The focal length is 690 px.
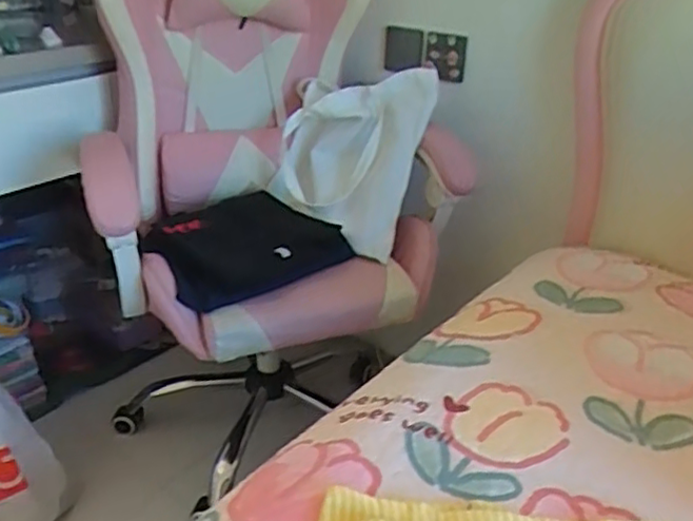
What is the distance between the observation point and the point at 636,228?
117.3 centimetres

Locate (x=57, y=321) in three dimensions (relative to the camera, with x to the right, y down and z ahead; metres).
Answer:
(-0.678, 0.142, 1.615)

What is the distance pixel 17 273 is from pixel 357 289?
0.788 metres

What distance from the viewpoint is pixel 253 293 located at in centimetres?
109.8

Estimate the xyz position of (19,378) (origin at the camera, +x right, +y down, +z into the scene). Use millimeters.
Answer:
(-649, 233, 1367)

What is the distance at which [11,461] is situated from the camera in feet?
3.615

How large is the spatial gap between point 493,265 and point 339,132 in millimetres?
389

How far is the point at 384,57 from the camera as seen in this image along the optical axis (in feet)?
5.046

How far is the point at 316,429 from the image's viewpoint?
77.2cm

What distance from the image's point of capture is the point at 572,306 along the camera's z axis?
985 millimetres

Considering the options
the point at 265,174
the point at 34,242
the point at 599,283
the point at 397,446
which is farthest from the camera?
the point at 34,242

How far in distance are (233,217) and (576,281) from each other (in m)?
0.548

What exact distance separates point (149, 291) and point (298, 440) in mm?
409

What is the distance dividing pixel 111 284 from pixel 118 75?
546 millimetres

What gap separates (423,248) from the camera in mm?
1260

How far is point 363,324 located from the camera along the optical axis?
3.647ft

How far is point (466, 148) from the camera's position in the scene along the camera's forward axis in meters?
1.299

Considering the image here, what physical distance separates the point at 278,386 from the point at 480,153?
61.7 centimetres

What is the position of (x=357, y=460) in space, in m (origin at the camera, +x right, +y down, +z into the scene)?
(0.011, 0.201, 0.695)

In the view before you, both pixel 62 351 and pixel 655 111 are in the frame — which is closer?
pixel 655 111

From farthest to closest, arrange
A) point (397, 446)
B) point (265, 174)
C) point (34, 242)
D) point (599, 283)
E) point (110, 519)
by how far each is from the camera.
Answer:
point (34, 242)
point (265, 174)
point (110, 519)
point (599, 283)
point (397, 446)

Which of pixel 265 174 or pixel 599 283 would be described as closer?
pixel 599 283

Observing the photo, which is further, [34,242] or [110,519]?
[34,242]
